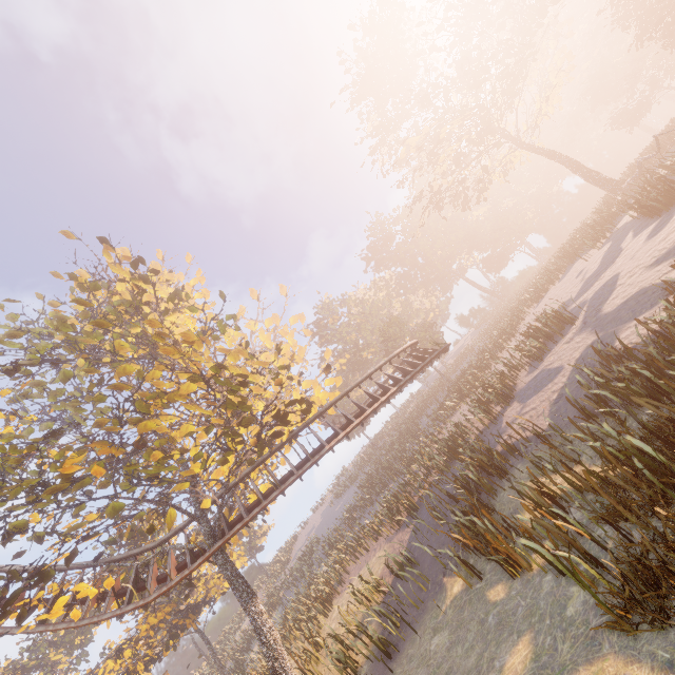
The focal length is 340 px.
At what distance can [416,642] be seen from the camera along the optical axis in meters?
9.16

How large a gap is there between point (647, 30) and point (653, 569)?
37764mm

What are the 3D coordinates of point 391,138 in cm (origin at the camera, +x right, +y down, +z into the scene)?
(526, -1924, 3266)

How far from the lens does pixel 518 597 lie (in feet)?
22.4

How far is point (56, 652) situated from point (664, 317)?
6090 centimetres

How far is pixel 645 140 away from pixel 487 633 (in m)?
93.8

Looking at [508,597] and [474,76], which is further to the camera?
[474,76]

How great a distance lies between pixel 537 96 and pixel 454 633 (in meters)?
39.8

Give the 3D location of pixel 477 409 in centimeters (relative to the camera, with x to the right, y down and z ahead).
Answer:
(715, 370, 1727)

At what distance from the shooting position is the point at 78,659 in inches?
1551

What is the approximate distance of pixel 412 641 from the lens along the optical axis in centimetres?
933

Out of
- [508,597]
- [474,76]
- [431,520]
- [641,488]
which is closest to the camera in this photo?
[641,488]

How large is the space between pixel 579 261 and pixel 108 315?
30.2 metres

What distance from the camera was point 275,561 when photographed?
5441cm

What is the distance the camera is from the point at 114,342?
38.2ft

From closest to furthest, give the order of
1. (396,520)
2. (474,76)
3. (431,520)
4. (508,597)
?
(508,597) → (431,520) → (396,520) → (474,76)

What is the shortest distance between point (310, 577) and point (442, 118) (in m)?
39.4

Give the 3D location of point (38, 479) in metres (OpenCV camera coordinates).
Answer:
(-8.61, 4.08, 9.72)

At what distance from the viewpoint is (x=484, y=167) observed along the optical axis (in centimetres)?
2836

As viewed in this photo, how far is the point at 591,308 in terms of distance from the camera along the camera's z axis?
49.1 ft

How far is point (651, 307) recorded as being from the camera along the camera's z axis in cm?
1092

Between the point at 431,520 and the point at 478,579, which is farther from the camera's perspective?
the point at 431,520

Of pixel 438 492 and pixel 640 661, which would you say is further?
pixel 438 492
